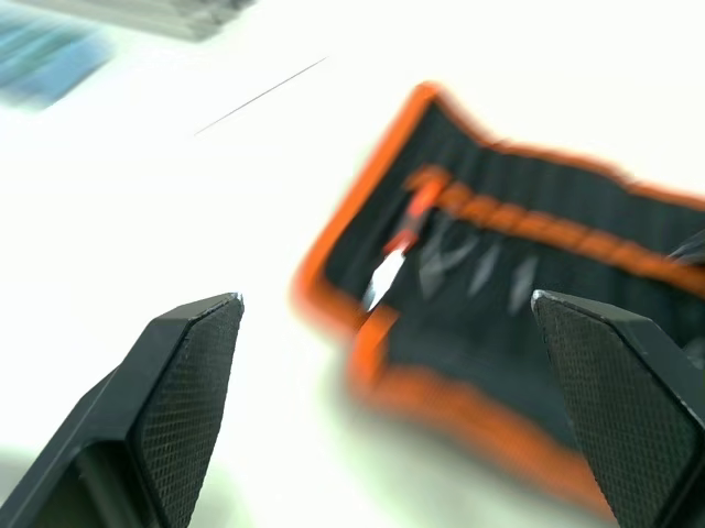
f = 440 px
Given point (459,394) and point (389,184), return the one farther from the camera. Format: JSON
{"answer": "point (389,184)"}
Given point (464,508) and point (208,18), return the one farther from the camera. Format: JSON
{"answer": "point (208,18)"}
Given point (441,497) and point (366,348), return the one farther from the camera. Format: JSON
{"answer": "point (366,348)"}
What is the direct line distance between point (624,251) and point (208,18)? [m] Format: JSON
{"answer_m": 0.345}
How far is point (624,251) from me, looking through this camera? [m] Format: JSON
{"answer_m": 0.207}
